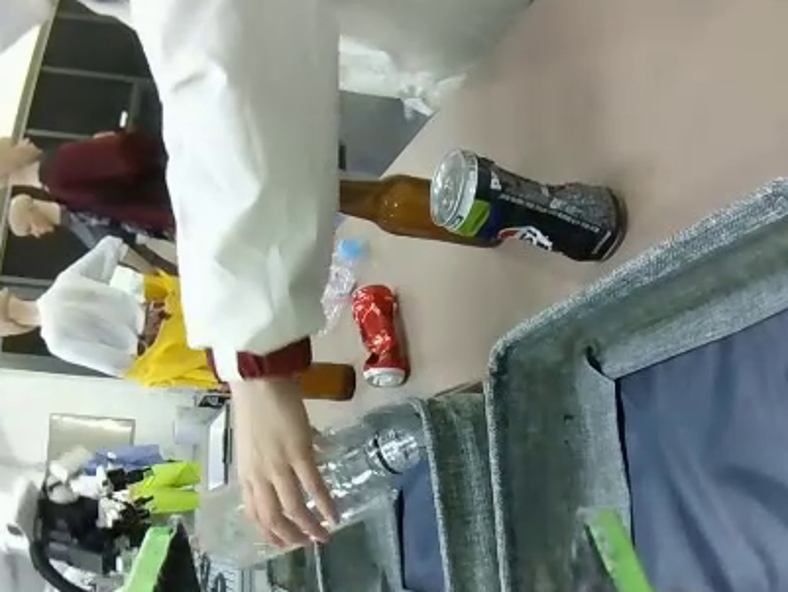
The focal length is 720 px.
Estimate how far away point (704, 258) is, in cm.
32.4
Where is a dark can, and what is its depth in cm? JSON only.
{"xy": [484, 201], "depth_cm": 44.7}
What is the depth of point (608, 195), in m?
0.482
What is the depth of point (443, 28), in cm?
68.9
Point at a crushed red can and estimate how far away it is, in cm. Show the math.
Position in the image: (374, 305)
Edge pixels: (371, 286), (390, 387)
Size in the image = √((390 - 371)² + (387 - 286)²) = 103 px
Actual size ≈ 12.4 cm
Distance = focal length · actual size / size in the image = 720 · 12.4 / 103 = 86.7 cm
